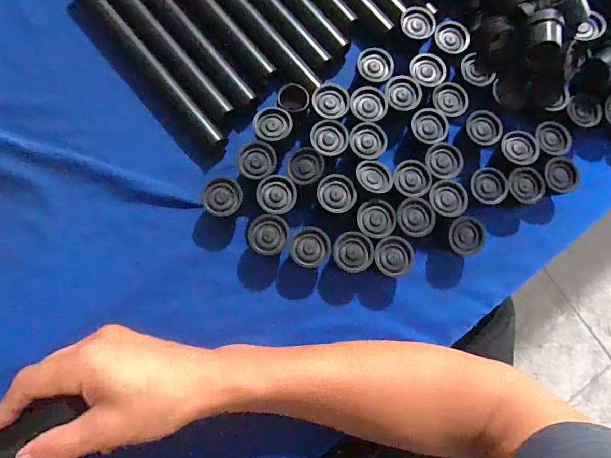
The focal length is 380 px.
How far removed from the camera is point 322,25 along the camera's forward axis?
15.25 inches

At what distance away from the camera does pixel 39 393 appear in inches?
9.67

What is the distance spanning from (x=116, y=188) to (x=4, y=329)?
0.492 ft

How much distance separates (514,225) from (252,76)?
29.6cm

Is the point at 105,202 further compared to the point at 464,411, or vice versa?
the point at 105,202

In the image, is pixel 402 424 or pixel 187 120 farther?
pixel 187 120

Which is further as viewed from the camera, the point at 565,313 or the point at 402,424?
the point at 565,313

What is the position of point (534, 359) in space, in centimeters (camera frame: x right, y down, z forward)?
(61.9, 35.2, 103.7)

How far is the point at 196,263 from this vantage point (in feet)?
1.156

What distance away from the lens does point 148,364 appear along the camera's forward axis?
0.256 meters

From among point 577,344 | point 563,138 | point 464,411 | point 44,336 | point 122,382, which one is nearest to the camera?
point 122,382

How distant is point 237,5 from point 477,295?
366 mm

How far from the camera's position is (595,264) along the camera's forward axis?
109.9 centimetres

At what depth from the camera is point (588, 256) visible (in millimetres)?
1106

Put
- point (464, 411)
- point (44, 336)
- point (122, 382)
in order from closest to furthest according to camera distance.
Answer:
point (122, 382), point (464, 411), point (44, 336)

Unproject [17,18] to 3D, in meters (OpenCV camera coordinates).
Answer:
(-0.279, -0.204, 0.376)

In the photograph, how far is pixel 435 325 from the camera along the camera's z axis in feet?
1.180

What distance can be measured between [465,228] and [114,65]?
1.202ft

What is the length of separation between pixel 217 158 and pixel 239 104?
5.5 centimetres

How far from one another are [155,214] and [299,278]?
0.145m

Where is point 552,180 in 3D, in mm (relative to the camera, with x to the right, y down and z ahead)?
(233, -46, 364)

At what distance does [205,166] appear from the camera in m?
0.365

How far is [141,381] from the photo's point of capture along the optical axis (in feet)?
0.815
